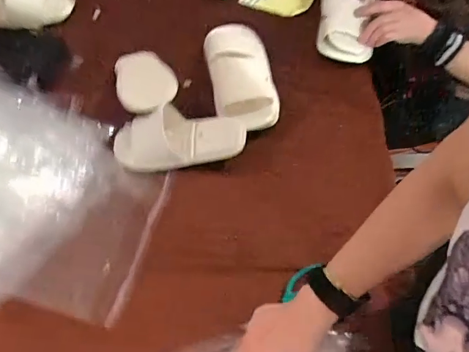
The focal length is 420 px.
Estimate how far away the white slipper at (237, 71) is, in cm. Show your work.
Edge pixels: (231, 24), (252, 131)
Actual span across the line of sight ≈ 20.8 cm
Span in pixels = √((252 - 231)² + (131 - 24)²) = 109 px
Depth = focal length · actual span / span in pixels = 420 · 20.8 / 109 = 80.1 cm
